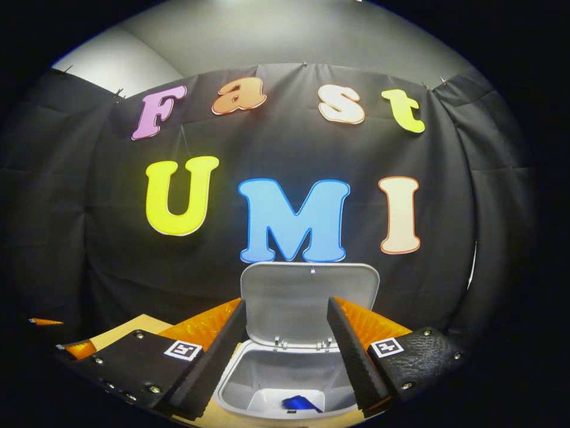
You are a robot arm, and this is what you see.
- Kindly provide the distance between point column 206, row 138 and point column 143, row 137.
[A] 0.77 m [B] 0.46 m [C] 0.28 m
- C
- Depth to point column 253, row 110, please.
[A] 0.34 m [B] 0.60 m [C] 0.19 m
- B
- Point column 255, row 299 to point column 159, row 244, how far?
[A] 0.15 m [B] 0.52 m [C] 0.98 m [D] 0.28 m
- B
